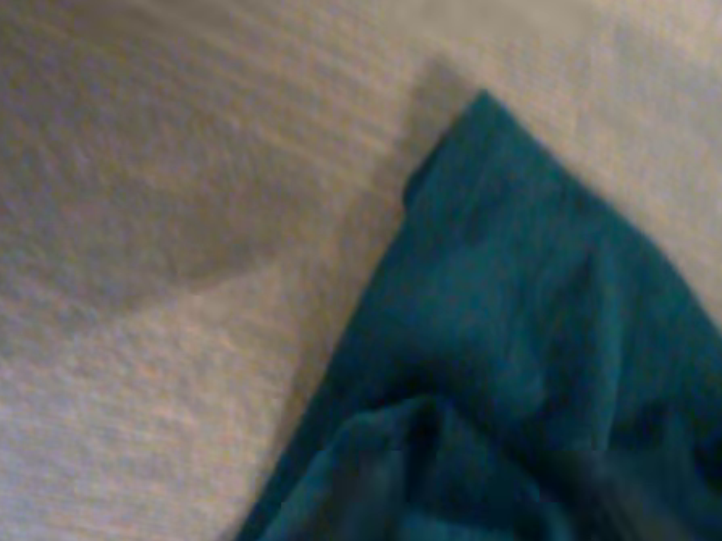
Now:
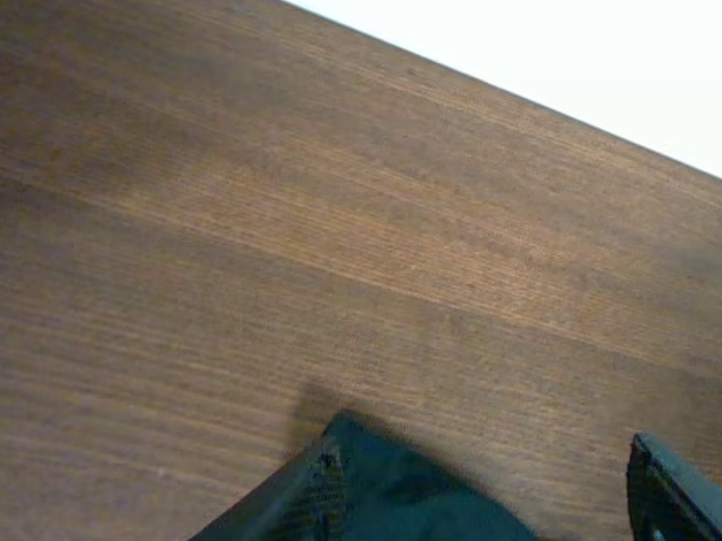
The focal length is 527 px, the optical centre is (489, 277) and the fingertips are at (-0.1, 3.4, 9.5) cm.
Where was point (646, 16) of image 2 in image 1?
out of view
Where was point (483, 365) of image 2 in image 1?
[649, 98]
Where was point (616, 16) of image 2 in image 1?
out of view
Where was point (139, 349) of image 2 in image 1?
out of view
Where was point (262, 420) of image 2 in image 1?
[375, 91]
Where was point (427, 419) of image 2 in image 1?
[577, 149]
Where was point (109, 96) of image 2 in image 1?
out of view
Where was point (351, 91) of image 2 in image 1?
out of view
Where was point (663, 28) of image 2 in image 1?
out of view
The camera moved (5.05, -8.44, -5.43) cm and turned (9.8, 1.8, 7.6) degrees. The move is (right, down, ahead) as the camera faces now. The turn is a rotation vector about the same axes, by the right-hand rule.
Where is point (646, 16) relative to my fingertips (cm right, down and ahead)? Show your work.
Match in image 1: out of view, so can't triangulate
Estimated depth ≈ 27.7 cm
Right of the camera ≈ 8.4 cm
Down from the camera ≈ -13.8 cm
From the fingertips = (right, down, depth) - fingertips = (8.4, -13.8, 27.7) - (-0.1, 3.4, 9.5) = (8.5, -17.2, 18.2) cm
Between the fingers? no
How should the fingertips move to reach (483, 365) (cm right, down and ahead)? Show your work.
Match in image 1: (649, 98)
Lens distortion: small
Without the rotation = (649, 98) rotated by (-9.8, -1.8, -7.6) degrees = (607, 178)
Disparity in y = 178 - 365 = -187 px
Pixels from centre = 178 - 277 = -99 px
Depth = (focal length · move down - pixels from centre · move ahead) / disparity = (527 · (-8.44) - (-99) · (-5.43)) / (-187) = (-4447.88 - 537.57) / (-187) = -4985.45 / (-187) = 26.7 cm
Right of the camera = (x - centre x) · depth / focal length = (483 - 489) · 26.7 / 527 = -0.3 cm
Down from the camera = (y - centre y) · depth / focal length = (365 - 277) · 26.7 / 527 = 4.5 cm
From the fingertips = (right, down, depth) - fingertips = (-0.3, 4.5, 26.7) - (-0.1, 3.4, 9.5) = (-0.2, 1.1, 17.2) cm
Between the fingers? no
